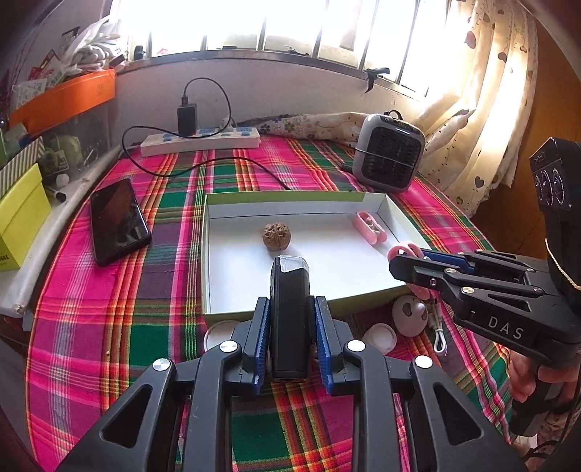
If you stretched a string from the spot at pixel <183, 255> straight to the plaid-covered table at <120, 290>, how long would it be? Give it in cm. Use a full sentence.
The actual distance between the spot at pixel <183, 255> and the plaid-covered table at <120, 290> is close to 7.7 centimeters.
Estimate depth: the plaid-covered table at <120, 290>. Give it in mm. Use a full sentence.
The plaid-covered table at <120, 290> is at a depth of 166 millimeters.
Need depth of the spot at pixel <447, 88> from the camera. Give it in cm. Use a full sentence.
From the lens, the spot at pixel <447, 88> is about 39.9 centimeters away.
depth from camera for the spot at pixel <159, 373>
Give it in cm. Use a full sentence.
From the lens, the spot at pixel <159, 373> is about 5.8 centimeters away.
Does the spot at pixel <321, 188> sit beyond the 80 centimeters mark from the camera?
no
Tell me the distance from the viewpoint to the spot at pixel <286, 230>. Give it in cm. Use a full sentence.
Along the camera's viewing axis, the spot at pixel <286, 230> is 22.2 centimeters out.
